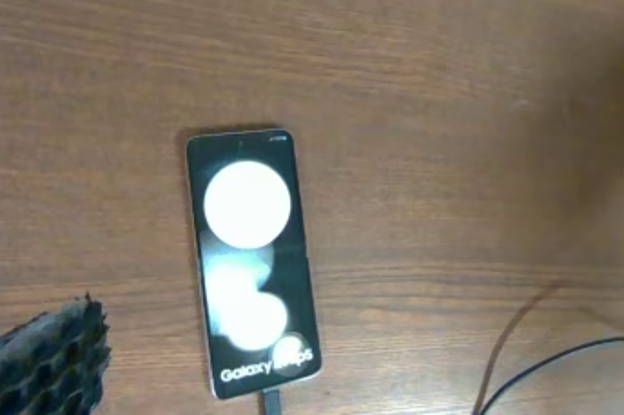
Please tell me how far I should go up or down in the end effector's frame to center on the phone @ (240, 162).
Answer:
11.5 cm down.
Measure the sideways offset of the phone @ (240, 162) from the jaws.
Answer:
9.8 cm to the left.
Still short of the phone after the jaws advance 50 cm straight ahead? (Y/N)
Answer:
N.
